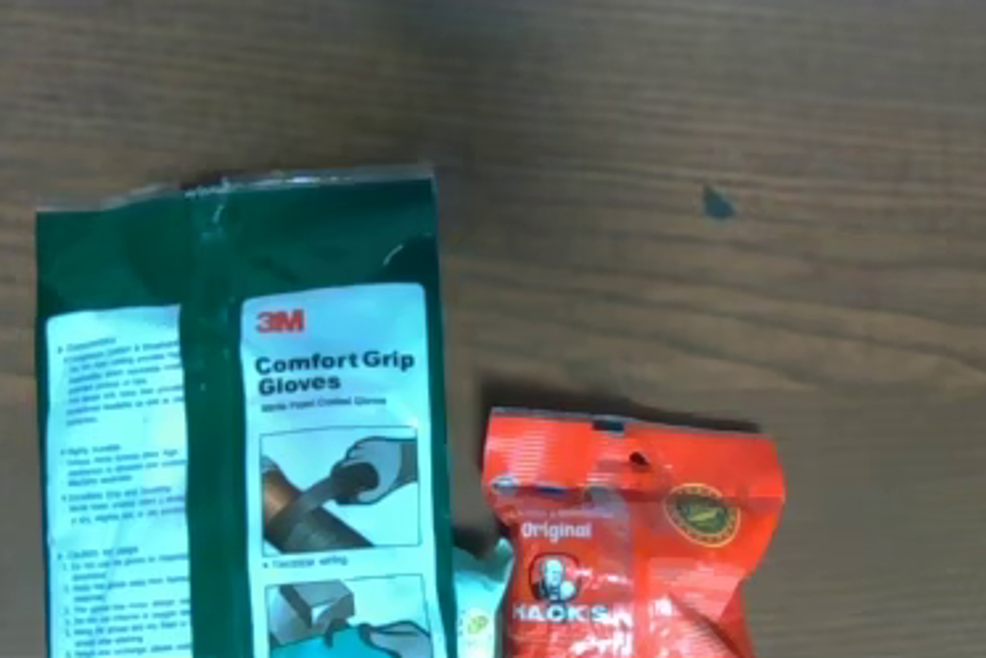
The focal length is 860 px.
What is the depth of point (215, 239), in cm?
28.9
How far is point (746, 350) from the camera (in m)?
0.35
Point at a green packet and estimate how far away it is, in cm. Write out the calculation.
Pixel: (239, 294)
Opposite edges: (47, 575), (448, 545)
Size in pixels = sqrt((448 - 47)^2 + (575 - 545)^2) = 402 px
Actual size: about 13.1 cm
Depth = focal length * actual size / size in pixels = 860 * 13.1 / 402 = 28.0 cm
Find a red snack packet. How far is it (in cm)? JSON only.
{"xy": [638, 506], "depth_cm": 30.1}
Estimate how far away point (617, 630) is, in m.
0.29
